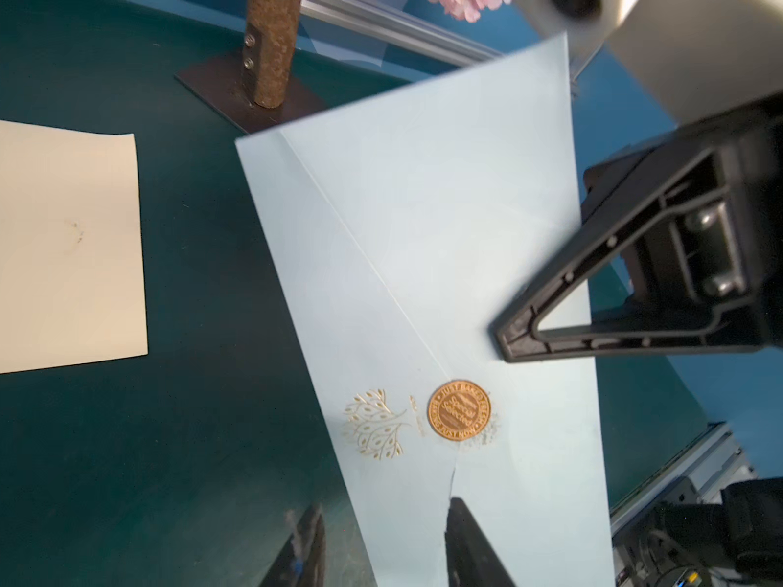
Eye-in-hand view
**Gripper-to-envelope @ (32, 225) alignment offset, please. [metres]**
0.275 m to the left, then 0.035 m up

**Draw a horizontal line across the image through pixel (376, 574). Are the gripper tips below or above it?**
above

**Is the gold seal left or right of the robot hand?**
right

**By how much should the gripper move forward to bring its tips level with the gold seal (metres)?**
0.040 m

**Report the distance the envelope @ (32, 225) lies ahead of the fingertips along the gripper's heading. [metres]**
0.198 m

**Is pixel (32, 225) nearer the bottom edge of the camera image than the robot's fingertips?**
no

